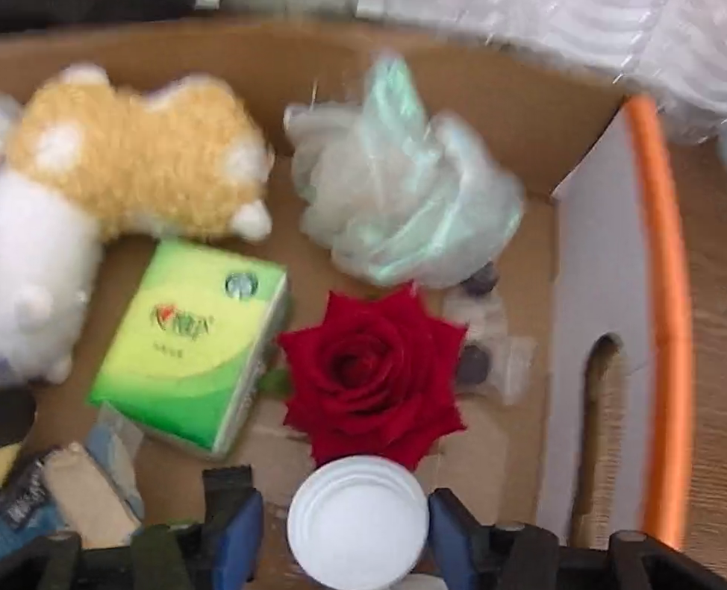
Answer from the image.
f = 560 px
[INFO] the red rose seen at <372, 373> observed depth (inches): 6.2
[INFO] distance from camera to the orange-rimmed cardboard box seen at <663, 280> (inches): 5.2
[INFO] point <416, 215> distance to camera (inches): 6.5
